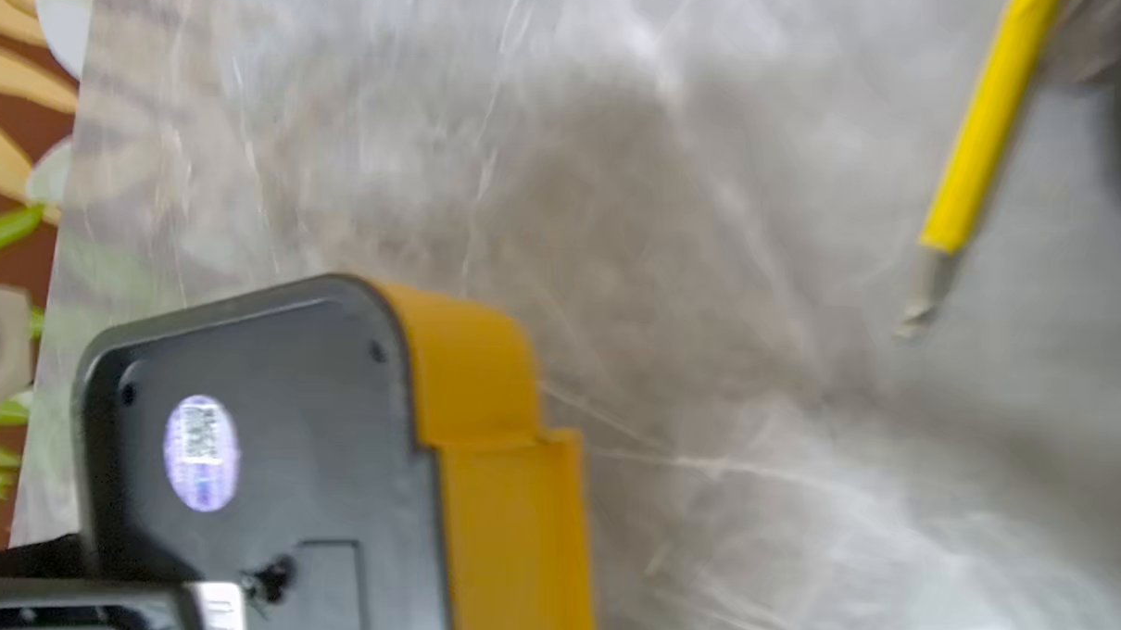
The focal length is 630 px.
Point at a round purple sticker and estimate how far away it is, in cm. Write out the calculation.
Pixel: (200, 426)
Endpoints: (201, 396), (201, 511)
Apparent size = 511 - 396 = 115 px
Real size: about 2.4 cm
Depth = focal length * real size / apparent size = 630 * 2.4 / 115 = 13.1 cm
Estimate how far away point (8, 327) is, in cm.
18.1
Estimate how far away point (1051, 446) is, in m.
0.13
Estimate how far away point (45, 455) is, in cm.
47.6
